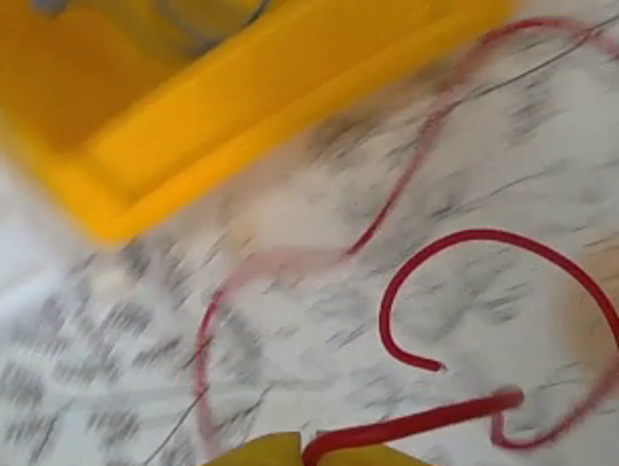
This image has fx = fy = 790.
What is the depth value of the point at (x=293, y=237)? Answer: About 21.7 cm.
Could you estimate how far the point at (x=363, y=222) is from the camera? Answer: About 20.8 cm.
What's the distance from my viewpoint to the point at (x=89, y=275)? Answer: About 24.6 cm.
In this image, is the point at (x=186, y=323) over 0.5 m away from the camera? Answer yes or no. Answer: No.
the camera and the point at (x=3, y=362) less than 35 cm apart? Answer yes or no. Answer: Yes.
